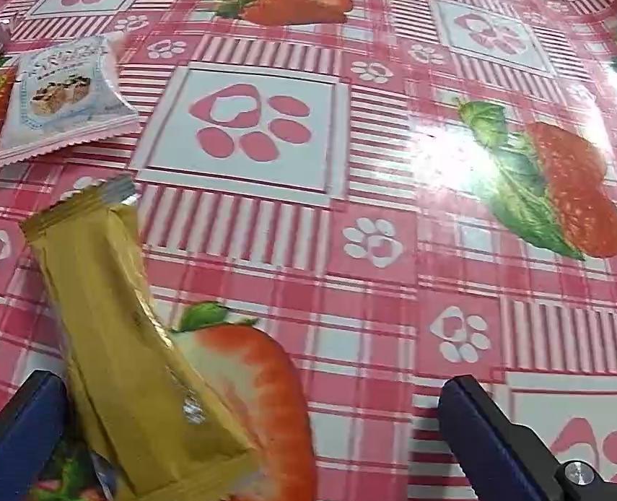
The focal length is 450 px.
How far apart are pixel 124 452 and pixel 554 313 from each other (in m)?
0.133

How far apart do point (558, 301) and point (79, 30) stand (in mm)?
251

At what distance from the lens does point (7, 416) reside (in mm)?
74

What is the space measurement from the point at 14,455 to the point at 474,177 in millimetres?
166

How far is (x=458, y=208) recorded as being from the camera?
0.489ft

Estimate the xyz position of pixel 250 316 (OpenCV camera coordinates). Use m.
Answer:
(-0.016, 0.018, 0.120)

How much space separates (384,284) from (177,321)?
2.37 inches

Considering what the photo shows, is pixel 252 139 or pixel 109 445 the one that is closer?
pixel 109 445

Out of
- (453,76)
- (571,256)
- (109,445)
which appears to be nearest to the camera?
(109,445)

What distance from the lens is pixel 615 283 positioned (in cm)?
13.9

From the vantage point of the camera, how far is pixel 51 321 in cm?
11.1

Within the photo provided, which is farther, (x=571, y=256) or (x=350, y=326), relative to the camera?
(x=571, y=256)

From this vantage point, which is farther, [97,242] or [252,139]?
[252,139]

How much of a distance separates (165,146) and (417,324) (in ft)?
0.340

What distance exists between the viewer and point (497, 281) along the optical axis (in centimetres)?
13.5

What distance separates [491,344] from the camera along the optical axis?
0.123 m

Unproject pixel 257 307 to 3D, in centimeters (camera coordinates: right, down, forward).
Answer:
(-1.4, 1.6, 12.2)

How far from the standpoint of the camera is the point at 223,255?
129mm

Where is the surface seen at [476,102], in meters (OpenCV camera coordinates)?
(0.078, -0.067, 0.185)

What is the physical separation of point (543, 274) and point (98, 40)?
0.629 feet

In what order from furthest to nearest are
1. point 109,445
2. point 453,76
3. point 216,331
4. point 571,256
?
point 453,76 > point 571,256 > point 216,331 > point 109,445

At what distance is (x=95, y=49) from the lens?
0.149 metres

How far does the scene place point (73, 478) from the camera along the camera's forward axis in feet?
0.294
